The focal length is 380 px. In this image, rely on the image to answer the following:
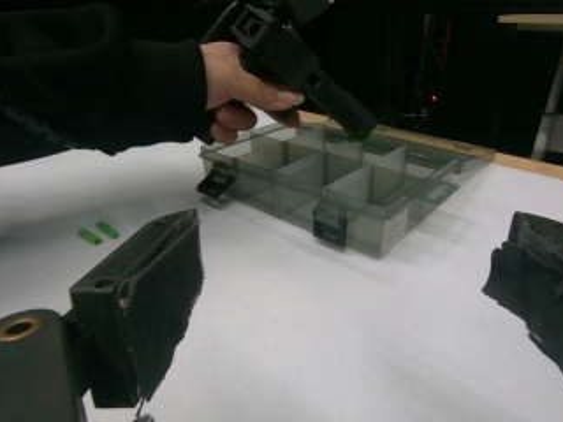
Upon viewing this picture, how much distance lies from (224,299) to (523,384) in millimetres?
164

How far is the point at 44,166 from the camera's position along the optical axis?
1.490 ft

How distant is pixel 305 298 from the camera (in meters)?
0.23

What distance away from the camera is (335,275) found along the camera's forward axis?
0.25 metres

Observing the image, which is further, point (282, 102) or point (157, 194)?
point (157, 194)

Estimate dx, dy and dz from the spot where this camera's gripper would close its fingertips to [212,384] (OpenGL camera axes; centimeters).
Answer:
(-5.1, -7.6, -7.3)

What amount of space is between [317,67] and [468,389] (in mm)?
220

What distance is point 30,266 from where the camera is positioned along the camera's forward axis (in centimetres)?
27.9

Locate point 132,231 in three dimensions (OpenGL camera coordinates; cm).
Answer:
(-11.7, -1.6, -31.4)

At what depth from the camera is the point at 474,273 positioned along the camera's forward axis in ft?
0.80

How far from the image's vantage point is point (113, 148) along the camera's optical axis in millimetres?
303

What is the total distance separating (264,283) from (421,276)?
0.334ft

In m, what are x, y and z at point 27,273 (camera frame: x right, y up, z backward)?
(-0.171, -0.042, -0.273)

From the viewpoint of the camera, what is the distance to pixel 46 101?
10.37 inches

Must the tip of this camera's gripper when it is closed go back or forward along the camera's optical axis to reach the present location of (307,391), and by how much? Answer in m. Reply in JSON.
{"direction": "forward", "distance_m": 0.066}

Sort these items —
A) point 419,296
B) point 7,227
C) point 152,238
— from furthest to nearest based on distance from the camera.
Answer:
1. point 7,227
2. point 419,296
3. point 152,238

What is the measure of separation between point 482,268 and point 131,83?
0.28 metres

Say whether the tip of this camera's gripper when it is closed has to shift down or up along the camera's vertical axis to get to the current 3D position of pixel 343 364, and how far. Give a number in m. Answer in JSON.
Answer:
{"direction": "down", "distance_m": 0.070}

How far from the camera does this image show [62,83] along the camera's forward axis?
10.32 inches

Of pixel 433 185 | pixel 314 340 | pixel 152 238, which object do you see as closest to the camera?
pixel 152 238

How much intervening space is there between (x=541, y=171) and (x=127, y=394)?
0.50m

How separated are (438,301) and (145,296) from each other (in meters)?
0.20

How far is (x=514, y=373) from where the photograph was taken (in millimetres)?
175

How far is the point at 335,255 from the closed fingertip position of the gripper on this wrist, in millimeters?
162

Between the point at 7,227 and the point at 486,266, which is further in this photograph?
the point at 7,227

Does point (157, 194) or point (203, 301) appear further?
point (157, 194)

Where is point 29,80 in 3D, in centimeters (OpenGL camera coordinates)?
(-15.9, 8.3, -25.5)
